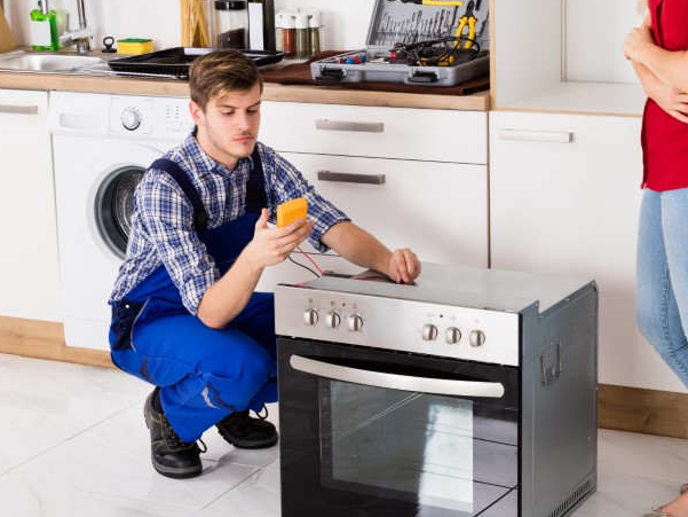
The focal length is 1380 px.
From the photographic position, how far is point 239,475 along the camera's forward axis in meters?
3.23

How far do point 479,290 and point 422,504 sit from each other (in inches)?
17.0

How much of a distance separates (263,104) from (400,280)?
0.88m

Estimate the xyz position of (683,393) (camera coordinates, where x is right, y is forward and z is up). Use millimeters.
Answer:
(808, 3265, -322)

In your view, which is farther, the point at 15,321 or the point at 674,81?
the point at 15,321

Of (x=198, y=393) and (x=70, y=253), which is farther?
(x=70, y=253)

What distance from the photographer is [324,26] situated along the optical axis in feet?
13.2

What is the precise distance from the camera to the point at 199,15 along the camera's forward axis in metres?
4.12

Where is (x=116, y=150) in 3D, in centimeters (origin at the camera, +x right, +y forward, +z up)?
(-60, 371, 29)

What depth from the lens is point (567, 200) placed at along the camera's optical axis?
3.21 metres

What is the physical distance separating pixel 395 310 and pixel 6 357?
183 centimetres

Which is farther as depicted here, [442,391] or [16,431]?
[16,431]

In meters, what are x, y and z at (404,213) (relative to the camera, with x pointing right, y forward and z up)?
(0.15, 3.41, 0.11)

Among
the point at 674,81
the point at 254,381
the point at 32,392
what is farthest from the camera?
the point at 32,392

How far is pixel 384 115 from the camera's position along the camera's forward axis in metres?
3.35

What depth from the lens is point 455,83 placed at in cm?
331

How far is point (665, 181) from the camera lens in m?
2.66

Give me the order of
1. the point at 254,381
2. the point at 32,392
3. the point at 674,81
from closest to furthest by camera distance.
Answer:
the point at 674,81 → the point at 254,381 → the point at 32,392

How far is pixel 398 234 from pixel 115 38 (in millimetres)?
1399

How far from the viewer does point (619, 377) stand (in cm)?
332

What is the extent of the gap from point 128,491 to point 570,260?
1.14 meters

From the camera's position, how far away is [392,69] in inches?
132

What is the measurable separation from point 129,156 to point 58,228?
1.13 ft
